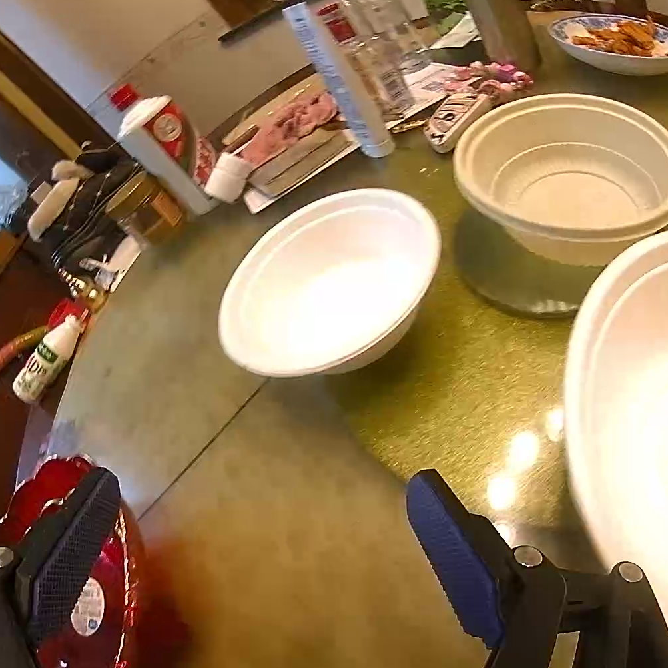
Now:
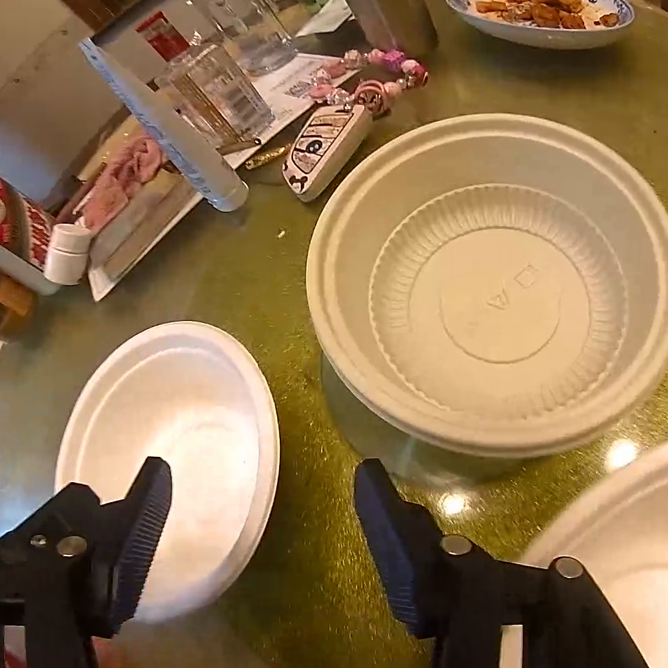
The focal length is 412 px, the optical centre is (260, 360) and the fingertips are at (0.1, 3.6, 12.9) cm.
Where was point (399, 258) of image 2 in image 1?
[514, 178]
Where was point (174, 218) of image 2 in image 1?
[333, 158]
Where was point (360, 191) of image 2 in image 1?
[490, 126]
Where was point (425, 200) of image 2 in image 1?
[531, 145]
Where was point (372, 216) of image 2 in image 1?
[496, 145]
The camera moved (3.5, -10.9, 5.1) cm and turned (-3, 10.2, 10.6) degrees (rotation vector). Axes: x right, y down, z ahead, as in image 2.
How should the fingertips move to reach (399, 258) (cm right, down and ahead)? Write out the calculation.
Match in image 1: (514, 178)
Lens distortion: too large to triangulate
Depth ≈ 18.3 cm
Right of the camera ≈ 6.6 cm
Down from the camera ≈ -4.8 cm
From the fingertips = (right, down, depth) − fingertips = (6.6, -4.8, 18.3) − (0.1, 3.6, 12.9) = (6.5, -8.4, 5.4) cm
Between the fingers? no
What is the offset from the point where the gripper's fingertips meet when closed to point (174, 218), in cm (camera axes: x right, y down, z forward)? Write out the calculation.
Match in image 1: (333, 158)
Lens distortion: too large to triangulate
Depth ≈ 31.4 cm
Right of the camera ≈ -7.0 cm
Down from the camera ≈ -11.4 cm
From the fingertips = (right, down, depth) − fingertips = (-7.0, -11.4, 31.4) − (0.1, 3.6, 12.9) = (-7.1, -15.0, 18.5) cm
Between the fingers? no
